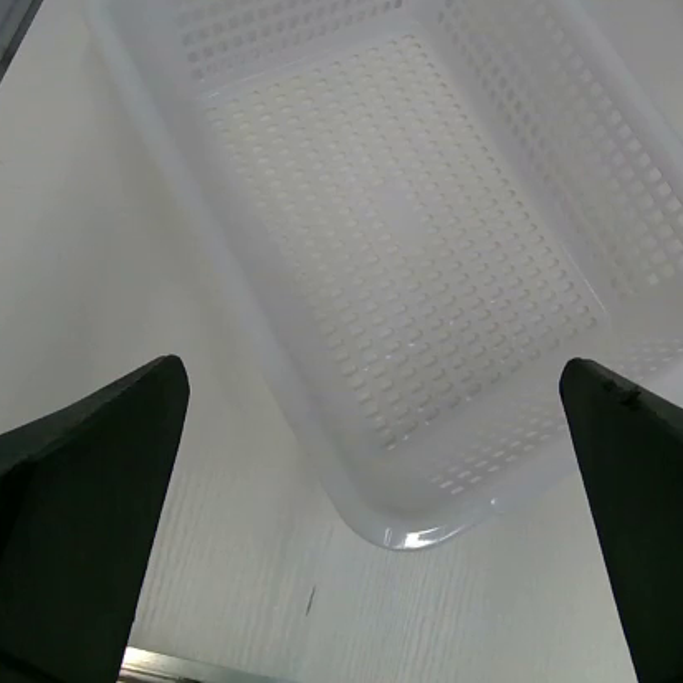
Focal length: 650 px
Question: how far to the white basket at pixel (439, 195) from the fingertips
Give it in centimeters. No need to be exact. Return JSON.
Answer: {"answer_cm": 31}

